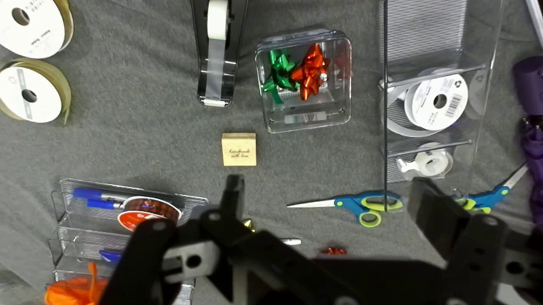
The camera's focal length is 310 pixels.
Input: Estimate the distance between the camera and the white spool at [428, 105]. [m]
Output: 0.427 metres
Input: Report the depth value at point [511, 36]. [m]
Output: 0.409 metres
Input: how far the tape roll at [424, 159] from the white spool at [428, 105]
[m]
Output: 0.108 metres
Input: Find the depth of the tape roll at [424, 159]. [m]
Output: 0.500 metres
